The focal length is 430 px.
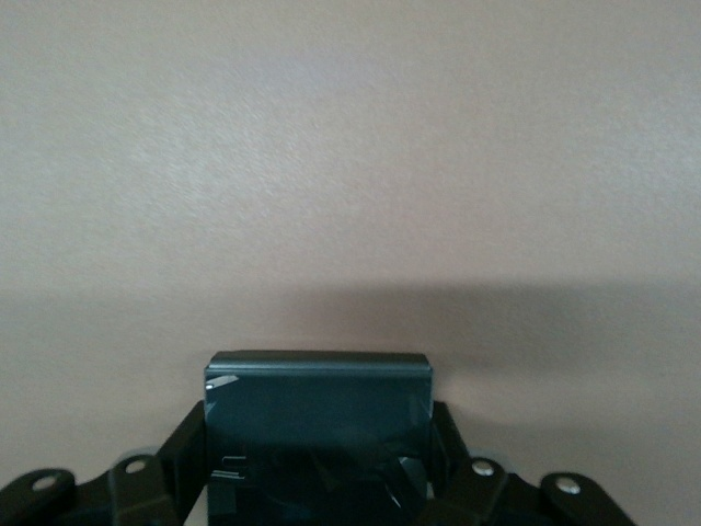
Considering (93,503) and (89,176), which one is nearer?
(93,503)

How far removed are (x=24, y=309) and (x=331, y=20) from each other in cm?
15.5

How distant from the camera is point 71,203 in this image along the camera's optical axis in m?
0.155

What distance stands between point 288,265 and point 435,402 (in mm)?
71

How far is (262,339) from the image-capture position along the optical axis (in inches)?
6.06

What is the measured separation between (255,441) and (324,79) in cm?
12.4

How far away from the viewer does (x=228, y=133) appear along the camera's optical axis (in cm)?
15.1

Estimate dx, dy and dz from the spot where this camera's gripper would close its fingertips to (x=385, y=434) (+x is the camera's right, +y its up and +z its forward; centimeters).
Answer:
(2.1, 0.6, -3.0)

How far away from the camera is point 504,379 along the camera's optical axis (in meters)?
0.150

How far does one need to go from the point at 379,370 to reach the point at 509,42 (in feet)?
0.392

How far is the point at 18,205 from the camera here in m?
0.156

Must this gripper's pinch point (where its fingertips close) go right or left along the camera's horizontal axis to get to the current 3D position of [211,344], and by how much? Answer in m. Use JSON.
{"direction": "left", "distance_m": 0.041}

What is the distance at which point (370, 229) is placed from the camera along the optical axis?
0.493ft

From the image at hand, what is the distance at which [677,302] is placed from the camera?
0.146 meters

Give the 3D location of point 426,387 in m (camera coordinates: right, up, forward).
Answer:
(0.023, -0.039, 0.133)

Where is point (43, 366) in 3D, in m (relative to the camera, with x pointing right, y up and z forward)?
(-0.117, -0.038, 0.158)

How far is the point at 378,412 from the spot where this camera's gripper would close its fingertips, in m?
0.038

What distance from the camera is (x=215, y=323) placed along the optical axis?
0.155 m

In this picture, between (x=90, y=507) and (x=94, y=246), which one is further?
(x=94, y=246)

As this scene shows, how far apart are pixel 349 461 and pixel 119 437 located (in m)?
0.090

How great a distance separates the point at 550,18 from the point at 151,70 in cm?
14.1

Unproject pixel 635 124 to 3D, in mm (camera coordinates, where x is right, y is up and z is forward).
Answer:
(97, 48, 144)

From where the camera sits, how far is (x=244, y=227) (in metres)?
0.152

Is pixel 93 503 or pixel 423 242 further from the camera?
pixel 423 242

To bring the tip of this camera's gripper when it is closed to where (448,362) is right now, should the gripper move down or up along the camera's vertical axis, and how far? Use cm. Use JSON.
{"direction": "up", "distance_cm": 2.5}
